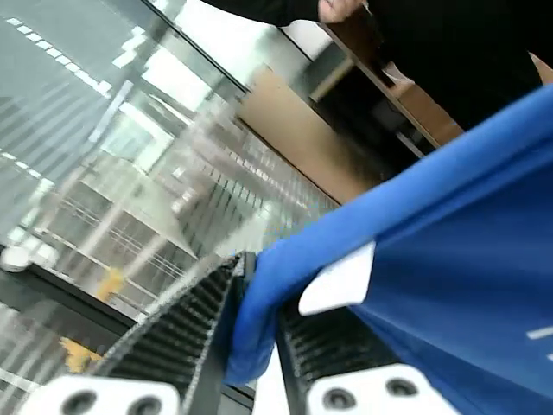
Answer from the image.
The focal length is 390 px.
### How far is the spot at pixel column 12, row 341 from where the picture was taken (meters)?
0.605

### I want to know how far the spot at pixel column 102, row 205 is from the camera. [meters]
1.014

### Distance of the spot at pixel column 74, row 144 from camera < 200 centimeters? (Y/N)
Y

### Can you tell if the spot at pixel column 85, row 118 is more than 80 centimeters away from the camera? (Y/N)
Y

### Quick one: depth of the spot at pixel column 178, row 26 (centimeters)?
193.6

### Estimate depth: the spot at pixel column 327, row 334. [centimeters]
9.3

